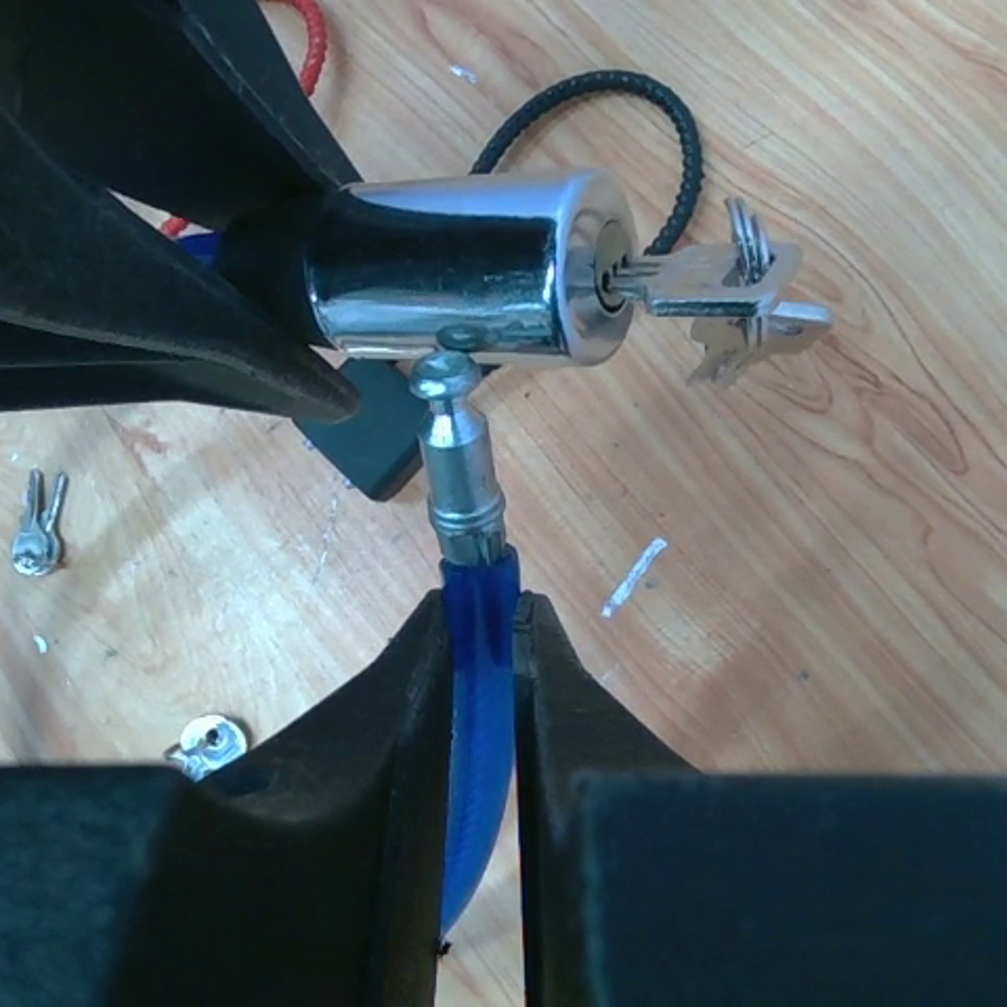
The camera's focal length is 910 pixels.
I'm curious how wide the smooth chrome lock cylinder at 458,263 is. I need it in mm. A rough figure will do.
24 mm
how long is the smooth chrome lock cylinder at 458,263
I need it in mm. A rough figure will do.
43 mm
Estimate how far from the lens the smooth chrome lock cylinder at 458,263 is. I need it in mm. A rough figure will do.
115 mm
